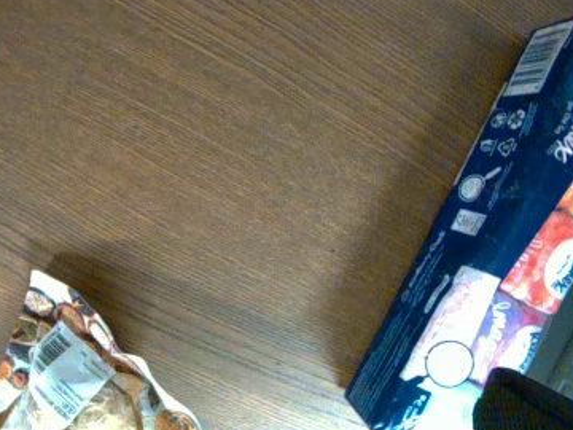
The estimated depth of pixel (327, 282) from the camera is 13.4 inches.
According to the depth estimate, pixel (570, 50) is 12.2 inches from the camera.
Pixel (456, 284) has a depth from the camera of 12.1 inches.
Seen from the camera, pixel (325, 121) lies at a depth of 12.9 inches.
